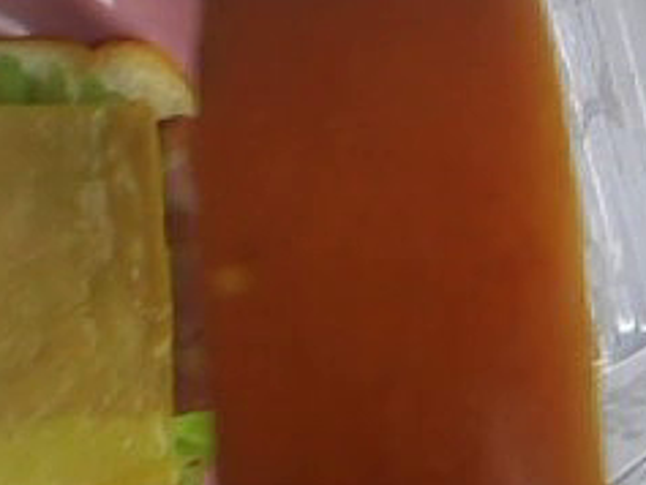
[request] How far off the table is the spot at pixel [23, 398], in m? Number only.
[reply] 0.039
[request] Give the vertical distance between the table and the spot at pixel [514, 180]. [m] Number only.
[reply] 0.238
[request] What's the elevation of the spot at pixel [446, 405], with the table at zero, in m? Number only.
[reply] 0.237
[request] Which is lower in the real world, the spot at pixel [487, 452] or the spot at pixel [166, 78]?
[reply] spot at pixel [166, 78]
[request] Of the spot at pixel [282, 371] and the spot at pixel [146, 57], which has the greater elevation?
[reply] spot at pixel [282, 371]
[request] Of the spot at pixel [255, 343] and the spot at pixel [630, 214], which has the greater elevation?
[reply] spot at pixel [255, 343]
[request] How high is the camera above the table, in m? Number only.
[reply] 0.284
